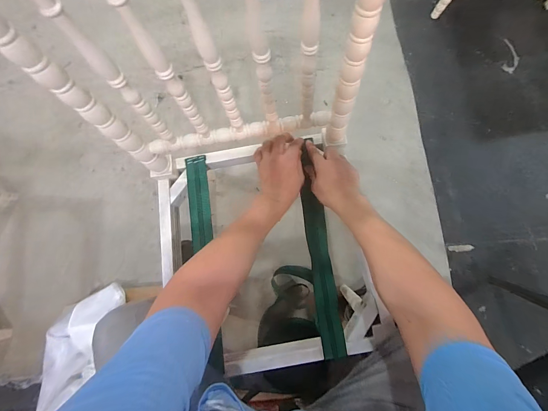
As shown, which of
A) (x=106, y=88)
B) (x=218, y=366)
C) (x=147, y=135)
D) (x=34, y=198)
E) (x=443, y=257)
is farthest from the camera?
(x=34, y=198)

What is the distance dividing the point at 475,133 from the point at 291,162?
0.924m

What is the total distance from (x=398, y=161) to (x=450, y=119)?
269 mm

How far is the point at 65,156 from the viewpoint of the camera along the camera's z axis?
1104 millimetres

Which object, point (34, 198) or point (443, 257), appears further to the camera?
point (34, 198)

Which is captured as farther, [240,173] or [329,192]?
[240,173]

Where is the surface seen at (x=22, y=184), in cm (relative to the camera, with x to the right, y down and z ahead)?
(-95.8, -8.3, 108.5)

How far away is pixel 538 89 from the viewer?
1194 millimetres

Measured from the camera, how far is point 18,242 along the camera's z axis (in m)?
1.062

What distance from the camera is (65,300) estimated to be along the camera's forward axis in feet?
3.392

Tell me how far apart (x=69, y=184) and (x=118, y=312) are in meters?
0.764

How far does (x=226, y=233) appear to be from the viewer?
0.462m

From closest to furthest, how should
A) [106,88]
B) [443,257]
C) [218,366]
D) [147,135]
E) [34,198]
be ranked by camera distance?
[106,88] < [147,135] < [218,366] < [443,257] < [34,198]

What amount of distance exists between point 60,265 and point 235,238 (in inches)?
37.59

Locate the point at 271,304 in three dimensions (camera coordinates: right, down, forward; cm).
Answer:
(-0.6, 35.1, 99.9)

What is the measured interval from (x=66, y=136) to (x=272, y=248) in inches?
36.77

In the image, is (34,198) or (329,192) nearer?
(329,192)

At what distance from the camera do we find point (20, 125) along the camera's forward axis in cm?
111.4

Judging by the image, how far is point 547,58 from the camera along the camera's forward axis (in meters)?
1.137

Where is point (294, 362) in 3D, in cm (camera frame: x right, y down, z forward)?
(4.3, 31.3, 56.7)

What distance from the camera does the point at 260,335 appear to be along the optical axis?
3.242 ft

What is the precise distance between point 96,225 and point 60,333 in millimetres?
361

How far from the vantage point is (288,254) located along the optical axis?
3.292 feet
